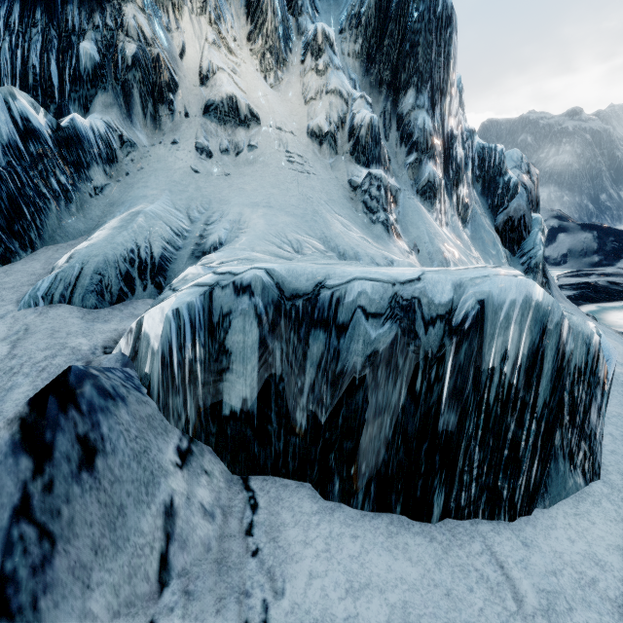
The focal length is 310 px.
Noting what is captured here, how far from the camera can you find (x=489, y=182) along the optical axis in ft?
26.3

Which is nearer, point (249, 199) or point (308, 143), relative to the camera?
point (249, 199)

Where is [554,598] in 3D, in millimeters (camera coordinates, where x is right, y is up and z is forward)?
(1243, -1467, 1594)

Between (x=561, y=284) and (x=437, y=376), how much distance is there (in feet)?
65.5

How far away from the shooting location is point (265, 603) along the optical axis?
4.31 feet

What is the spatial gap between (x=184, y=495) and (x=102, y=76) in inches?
196

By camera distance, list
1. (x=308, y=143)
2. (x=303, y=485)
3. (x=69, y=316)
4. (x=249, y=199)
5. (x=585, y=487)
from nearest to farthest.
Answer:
(x=303, y=485), (x=69, y=316), (x=585, y=487), (x=249, y=199), (x=308, y=143)

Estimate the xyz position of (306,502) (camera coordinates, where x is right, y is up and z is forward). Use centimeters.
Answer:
(-3, -103, 168)

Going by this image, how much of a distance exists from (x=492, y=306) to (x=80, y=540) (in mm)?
2057

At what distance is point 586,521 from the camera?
207 cm

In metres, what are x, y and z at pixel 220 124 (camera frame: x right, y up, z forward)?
(-1.34, 2.76, 4.59)

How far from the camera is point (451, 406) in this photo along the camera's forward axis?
1584 millimetres

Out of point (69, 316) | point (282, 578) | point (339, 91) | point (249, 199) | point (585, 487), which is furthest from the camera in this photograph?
point (339, 91)

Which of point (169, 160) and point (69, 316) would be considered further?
point (169, 160)

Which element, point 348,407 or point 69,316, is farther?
point 69,316

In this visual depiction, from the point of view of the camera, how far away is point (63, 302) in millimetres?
2242

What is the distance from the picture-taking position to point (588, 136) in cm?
6488

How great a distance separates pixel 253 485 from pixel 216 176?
149 inches

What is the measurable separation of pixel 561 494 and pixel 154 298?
3382 millimetres

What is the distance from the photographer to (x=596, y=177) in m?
62.2

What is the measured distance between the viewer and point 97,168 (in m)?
3.45

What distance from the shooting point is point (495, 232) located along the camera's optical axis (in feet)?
25.6

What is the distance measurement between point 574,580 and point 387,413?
4.68ft
